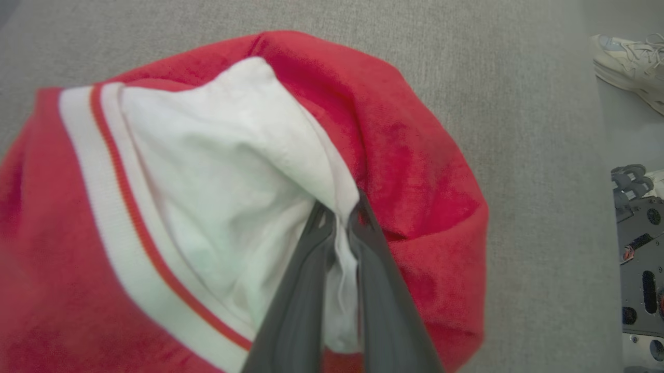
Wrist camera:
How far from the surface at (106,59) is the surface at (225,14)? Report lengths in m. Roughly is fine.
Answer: I'd say 0.08 metres.
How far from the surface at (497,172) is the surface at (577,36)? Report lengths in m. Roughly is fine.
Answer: I'd say 0.15 metres.
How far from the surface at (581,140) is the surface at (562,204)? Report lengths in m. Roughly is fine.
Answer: I'd say 0.05 metres.
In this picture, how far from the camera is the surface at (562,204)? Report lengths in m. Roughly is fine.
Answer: Approximately 0.15 metres.
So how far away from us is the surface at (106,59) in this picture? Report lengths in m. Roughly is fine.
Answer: The camera is 0.15 metres from the surface at (106,59).
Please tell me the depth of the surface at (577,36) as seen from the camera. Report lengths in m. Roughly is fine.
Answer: Its depth is about 0.18 metres.
